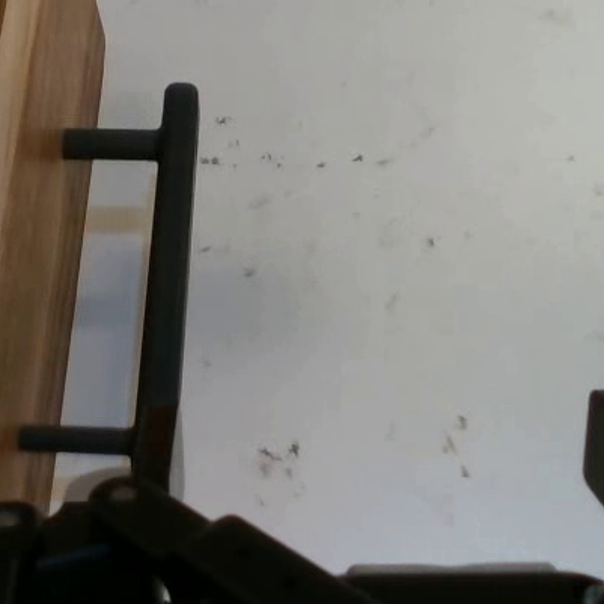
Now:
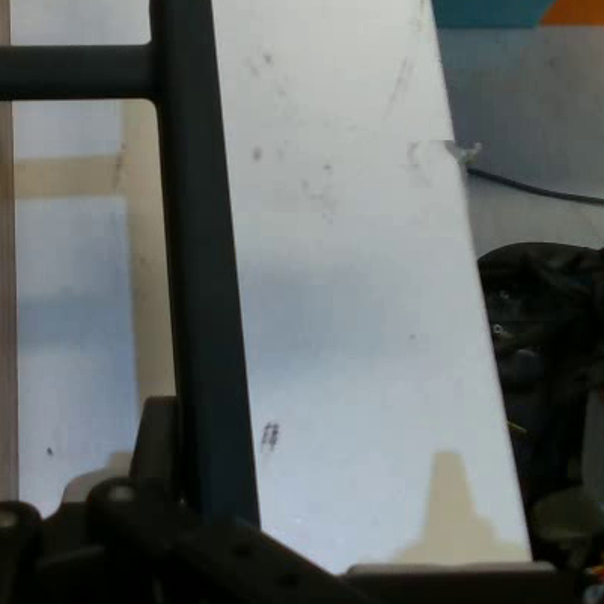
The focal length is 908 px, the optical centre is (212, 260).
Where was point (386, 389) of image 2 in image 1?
out of view
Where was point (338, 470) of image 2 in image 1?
out of view
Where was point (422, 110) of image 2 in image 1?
out of view
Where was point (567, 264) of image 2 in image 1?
out of view
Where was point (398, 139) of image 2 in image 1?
out of view
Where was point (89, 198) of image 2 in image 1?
out of view
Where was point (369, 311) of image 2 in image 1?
out of view
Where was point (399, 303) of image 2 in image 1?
out of view
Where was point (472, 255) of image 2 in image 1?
out of view
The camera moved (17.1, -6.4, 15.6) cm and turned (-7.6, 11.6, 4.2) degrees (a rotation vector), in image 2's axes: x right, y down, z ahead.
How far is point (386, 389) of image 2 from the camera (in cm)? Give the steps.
Match in image 1: out of view, so can't triangulate
Depth by eye ≈ 27.1 cm
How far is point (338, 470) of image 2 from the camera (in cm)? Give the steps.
Match in image 1: out of view, so can't triangulate
Depth by eye ≈ 26.2 cm
